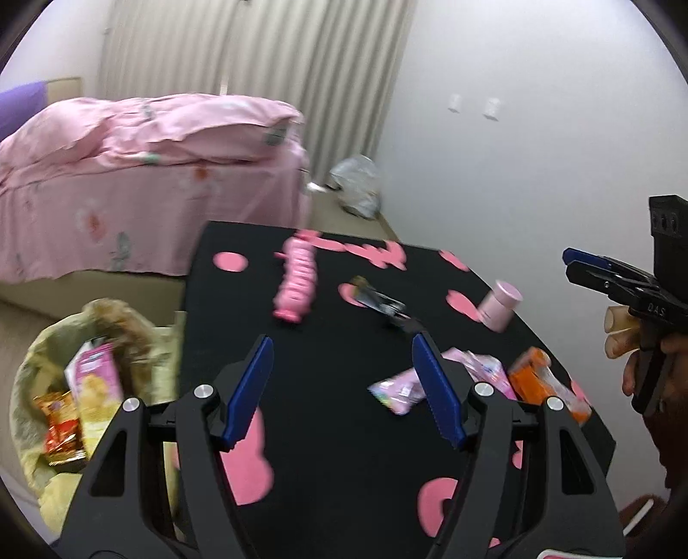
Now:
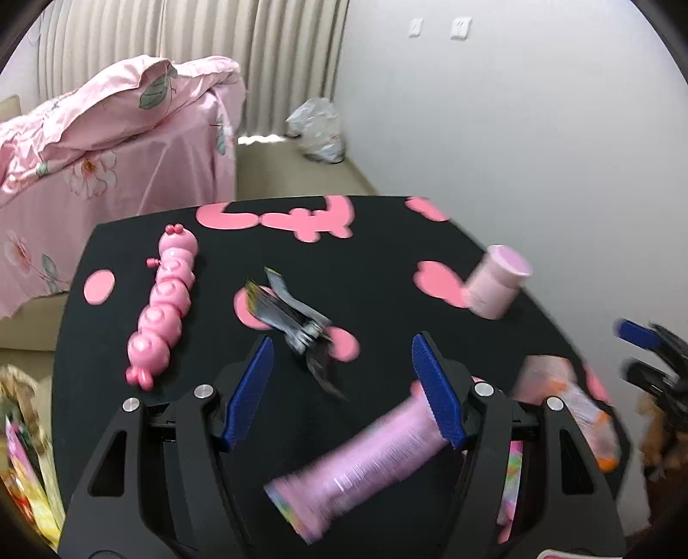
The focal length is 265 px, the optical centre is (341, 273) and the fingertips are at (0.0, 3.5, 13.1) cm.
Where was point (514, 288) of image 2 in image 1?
[510, 309]
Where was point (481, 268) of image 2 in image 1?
[488, 295]
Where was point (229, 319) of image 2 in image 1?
[336, 298]
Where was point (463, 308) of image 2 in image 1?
[478, 322]
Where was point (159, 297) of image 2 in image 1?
[301, 274]
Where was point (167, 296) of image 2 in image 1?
[306, 275]
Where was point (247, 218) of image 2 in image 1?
[336, 244]
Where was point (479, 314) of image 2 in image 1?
[488, 327]
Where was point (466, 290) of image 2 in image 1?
[479, 312]
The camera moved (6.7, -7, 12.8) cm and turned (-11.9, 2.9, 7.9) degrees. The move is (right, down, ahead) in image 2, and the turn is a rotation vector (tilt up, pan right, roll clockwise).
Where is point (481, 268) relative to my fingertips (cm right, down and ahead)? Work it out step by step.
Same point in image 1: (488, 295)
Lens distortion: noticeable, but triangulation still works here
Corrected for the turn = (488, 295) rotated by (11.9, -2.9, -7.9) degrees = (470, 221)
Disparity in y = 221 - 268 = -47 px
Pixels from centre = 221 - 273 = -52 px
Depth = (focal length × move down - pixels from centre × move ahead) / disparity = (265 × (-7) - (-52) × 12.8) / (-47) = (-1855 - (-665.6)) / (-47) = -1189.4 / (-47) = 25.3 cm
Right of the camera ≈ 15.0 cm
Down from the camera ≈ -0.6 cm
From the fingertips = (right, down, depth) - fingertips = (15.0, -0.6, 25.3) - (0.0, 3.5, 13.1) = (15.0, -4.1, 12.2) cm
Between the fingers? no
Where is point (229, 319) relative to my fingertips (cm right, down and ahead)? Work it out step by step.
Same point in image 1: (336, 298)
Lens distortion: too large to triangulate
Depth by eye ≈ 18.9 cm
Right of the camera ≈ -8.6 cm
Down from the camera ≈ 3.5 cm
From the fingertips = (right, down, depth) - fingertips = (-8.6, 3.5, 18.9) - (0.0, 3.5, 13.1) = (-8.6, 0.0, 5.8) cm
Between the fingers? no
